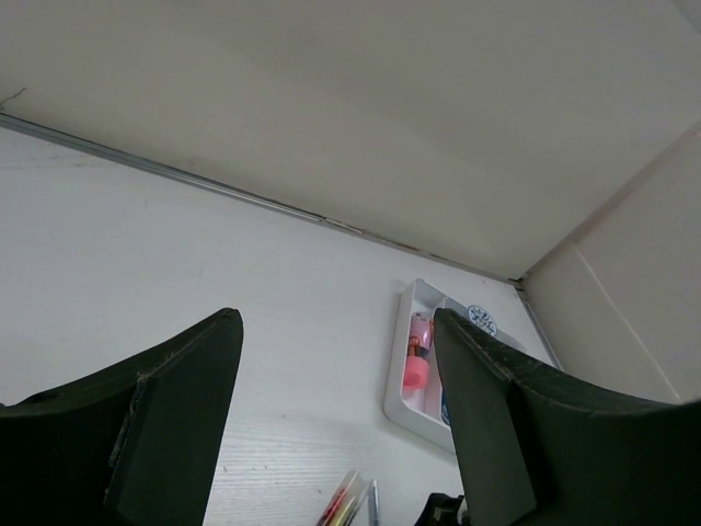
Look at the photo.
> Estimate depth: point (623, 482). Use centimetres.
about 5.1 centimetres
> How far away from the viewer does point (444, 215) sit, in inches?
about 33.6 inches
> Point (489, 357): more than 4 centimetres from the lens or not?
yes
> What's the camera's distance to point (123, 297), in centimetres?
about 48.0 centimetres
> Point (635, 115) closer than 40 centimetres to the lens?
no
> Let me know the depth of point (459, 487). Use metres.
about 0.556 metres
